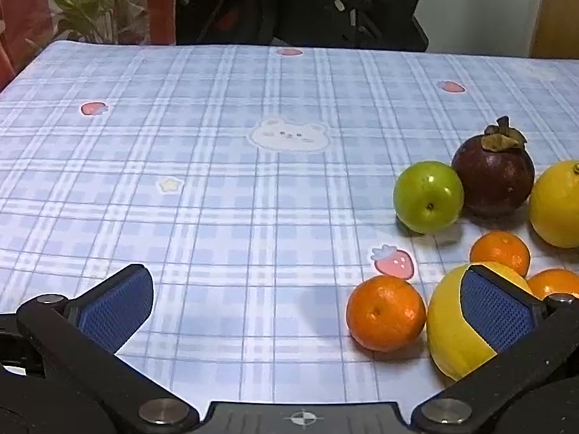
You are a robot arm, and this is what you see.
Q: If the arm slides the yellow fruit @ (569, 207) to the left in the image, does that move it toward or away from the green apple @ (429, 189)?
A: toward
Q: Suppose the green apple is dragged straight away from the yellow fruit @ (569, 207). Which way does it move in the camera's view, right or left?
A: left
